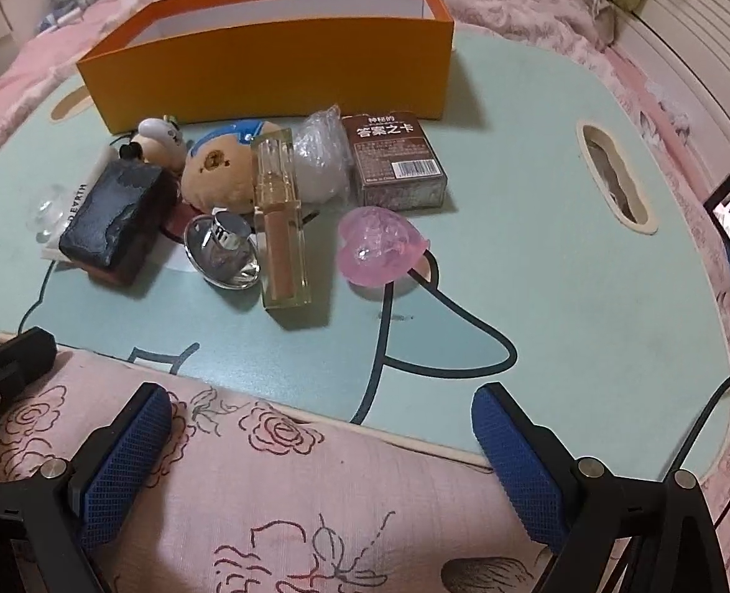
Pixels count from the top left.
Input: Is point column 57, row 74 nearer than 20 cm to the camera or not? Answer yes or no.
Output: No.
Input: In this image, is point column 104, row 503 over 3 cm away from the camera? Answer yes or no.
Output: Yes.
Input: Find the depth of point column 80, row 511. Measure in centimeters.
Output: About 5.2 cm.
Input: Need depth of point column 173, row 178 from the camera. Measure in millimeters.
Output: I'd estimate 159 mm.
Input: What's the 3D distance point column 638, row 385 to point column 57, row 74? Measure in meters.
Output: Somewhere around 0.686 m.
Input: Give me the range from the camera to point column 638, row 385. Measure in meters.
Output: Somewhere near 0.133 m.
